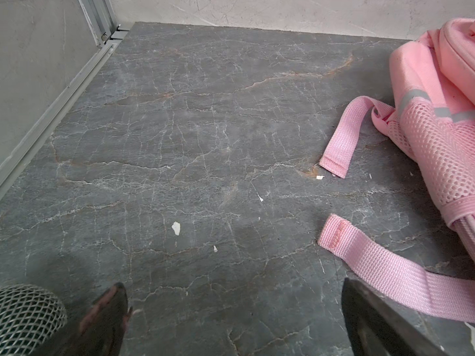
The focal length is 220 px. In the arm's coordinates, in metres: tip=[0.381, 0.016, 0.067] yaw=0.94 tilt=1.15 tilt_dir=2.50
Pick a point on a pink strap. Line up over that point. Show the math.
Pink strap: pixel (399, 276)
Spot straight below the gripper: (235, 321)
Gap right in the image ~ 0.100 m
Gap up in the image ~ 0.020 m
Image right, in the arm's axes = (cos(yaw), sin(yaw)) = (cos(0.94), sin(0.94)) = (0.590, 0.808)
Image up, in the arm's axes = (-sin(yaw), cos(yaw)) = (-0.808, 0.590)
Move = gap right * image right + gap up * image up = 0.100 * (0.590, 0.808) + 0.020 * (-0.808, 0.590) = (0.043, 0.093) m
Goal = tip + move = (0.381, 0.016) + (0.043, 0.093) = (0.424, 0.109) m
Length of the move = sqrt(0.043**2 + 0.093**2) = 0.102 m
Lined up before moving (within 0.02 m)? 0.102 >= 0.02, so no
